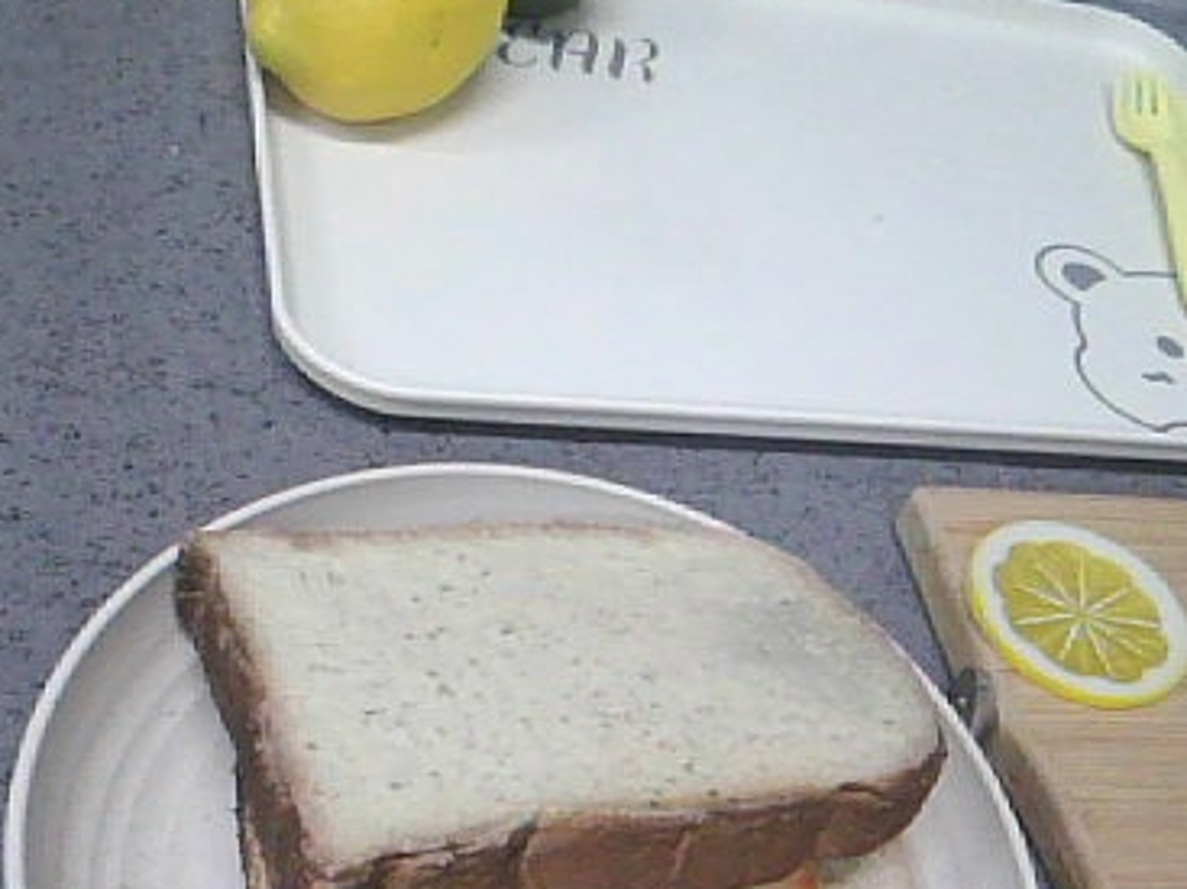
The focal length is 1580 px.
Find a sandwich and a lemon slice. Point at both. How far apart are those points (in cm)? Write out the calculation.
Sandwich: pixel (587, 777), depth ≈ 27.9 cm
Lemon slice: pixel (1075, 612), depth ≈ 39.3 cm
Gap across the image ≈ 12.4 cm
Depth gap = 39.3 − 27.9 = 11.4 cm
Total distance = √(gap across the image² + depth gap²) = √(12.4² + 11.4²) = 16.8 cm
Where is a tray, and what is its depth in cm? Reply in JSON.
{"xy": [787, 195], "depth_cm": 52.0}
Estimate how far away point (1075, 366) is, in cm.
49.4
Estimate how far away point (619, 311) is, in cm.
45.6
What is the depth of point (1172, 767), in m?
0.37
